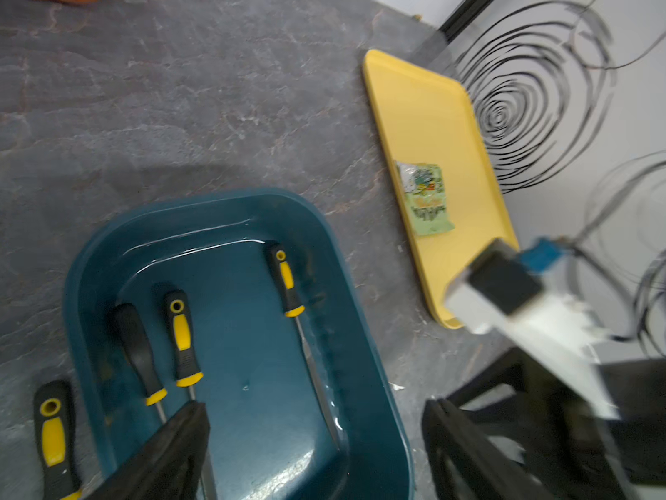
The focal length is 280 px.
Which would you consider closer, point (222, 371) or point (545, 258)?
point (545, 258)

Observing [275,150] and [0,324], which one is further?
[275,150]

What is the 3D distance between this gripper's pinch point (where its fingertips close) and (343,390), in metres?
0.16

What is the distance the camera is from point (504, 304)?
0.16 meters

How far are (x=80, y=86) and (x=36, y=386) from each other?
198 millimetres

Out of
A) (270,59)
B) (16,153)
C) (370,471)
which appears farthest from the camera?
(270,59)

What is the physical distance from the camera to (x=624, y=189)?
500 millimetres

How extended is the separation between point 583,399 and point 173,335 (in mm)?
243

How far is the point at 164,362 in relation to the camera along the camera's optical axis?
0.18m

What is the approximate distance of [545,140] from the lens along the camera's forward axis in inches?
22.37

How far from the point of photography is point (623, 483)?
13.5 centimetres

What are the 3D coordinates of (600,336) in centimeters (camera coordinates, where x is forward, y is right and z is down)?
(16.2, 14.5, 4.4)

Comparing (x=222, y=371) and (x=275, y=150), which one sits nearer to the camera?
(x=222, y=371)

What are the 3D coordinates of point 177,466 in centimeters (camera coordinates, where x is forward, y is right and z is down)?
(7.3, -4.3, 5.5)

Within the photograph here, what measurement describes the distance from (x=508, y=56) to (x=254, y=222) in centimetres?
65.0

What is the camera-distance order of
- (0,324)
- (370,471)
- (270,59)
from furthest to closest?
(270,59), (370,471), (0,324)

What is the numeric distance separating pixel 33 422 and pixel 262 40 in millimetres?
368

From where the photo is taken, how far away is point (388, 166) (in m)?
0.39

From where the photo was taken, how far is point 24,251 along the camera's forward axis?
0.525ft

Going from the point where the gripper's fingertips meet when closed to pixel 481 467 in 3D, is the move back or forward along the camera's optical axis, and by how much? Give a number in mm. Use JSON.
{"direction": "back", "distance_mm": 29}

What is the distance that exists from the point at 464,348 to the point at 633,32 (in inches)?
20.92

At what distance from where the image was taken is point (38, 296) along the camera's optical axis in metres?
0.16

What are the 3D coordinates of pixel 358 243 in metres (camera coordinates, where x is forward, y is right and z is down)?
(0.322, 0.028, -0.006)

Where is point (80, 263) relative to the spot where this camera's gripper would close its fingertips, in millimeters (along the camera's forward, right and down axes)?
(30, -114, -46)

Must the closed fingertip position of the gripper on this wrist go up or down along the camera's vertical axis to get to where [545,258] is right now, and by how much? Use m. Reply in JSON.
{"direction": "up", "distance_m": 0.047}

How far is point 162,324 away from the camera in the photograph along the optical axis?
189mm

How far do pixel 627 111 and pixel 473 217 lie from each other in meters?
0.29
